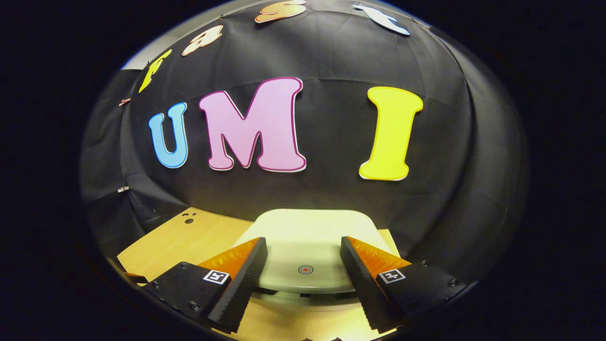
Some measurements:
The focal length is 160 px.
<question>Which has the larger distance to the camera, point (275, 180) or point (306, 136)?</question>
<answer>Point (275, 180) lies farther out.</answer>
<question>What distance is there between point (389, 118) and point (352, 135)?</question>
<answer>roughly 116 millimetres</answer>
<question>Estimate the distance between the camera and point (322, 102).</question>
<answer>Its depth is about 343 millimetres.</answer>
